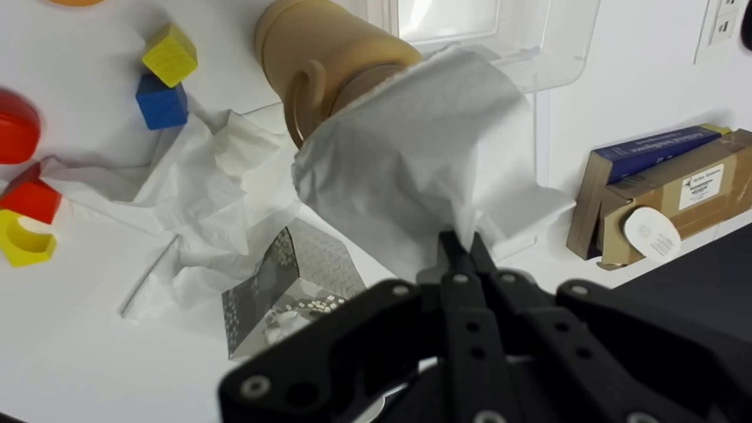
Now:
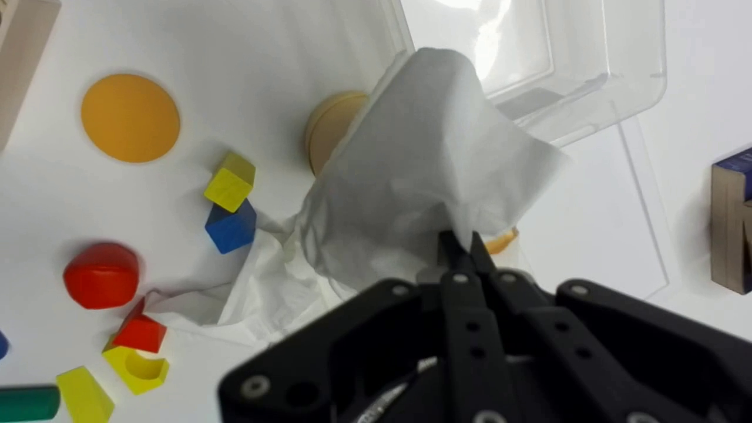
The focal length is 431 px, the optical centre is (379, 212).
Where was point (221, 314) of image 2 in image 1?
[137, 194]
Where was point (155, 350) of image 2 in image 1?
[47, 220]
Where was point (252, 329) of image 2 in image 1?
[161, 218]
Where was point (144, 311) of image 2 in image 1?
[41, 176]
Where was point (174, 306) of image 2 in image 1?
[78, 176]
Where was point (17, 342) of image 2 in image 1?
out of view
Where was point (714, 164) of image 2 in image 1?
[593, 151]
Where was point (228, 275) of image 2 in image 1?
[142, 156]
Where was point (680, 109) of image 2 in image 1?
[582, 97]
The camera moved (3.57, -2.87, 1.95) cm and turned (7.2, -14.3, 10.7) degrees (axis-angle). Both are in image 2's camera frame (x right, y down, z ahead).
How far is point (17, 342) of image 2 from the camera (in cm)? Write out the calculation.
Same point in image 1: out of view, so can't triangulate
Estimated depth: about 41.2 cm
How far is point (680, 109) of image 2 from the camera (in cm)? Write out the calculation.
Same point in image 1: (582, 97)
Lens distortion: small
Corrected for the turn = (582, 97) rotated by (-7.2, 14.3, -10.7) degrees = (698, 89)
Shift in y = 89 - 109 = -20 px
Pixels from centre = 89 - 212 = -123 px
Depth = (focal length * move down - pixels from centre * move ahead) / shift = (431 * (-2.87) - (-123) * 1.95) / (-20) = (-1236.97 - (-239.85)) / (-20) = -997.12 / (-20) = 49.9 cm
